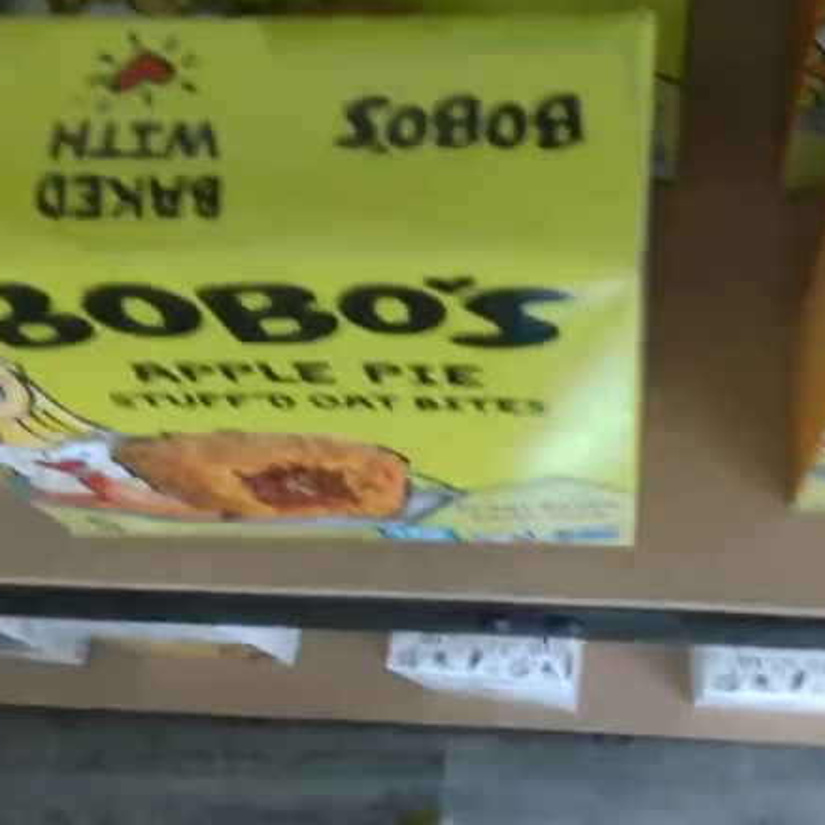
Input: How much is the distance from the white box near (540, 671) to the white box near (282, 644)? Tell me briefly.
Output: From the white box near (540, 671) to the white box near (282, 644) it is 26.5 centimeters.
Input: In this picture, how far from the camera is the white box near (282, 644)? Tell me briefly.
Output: The distance between the lens and the white box near (282, 644) is 91.8 centimeters.
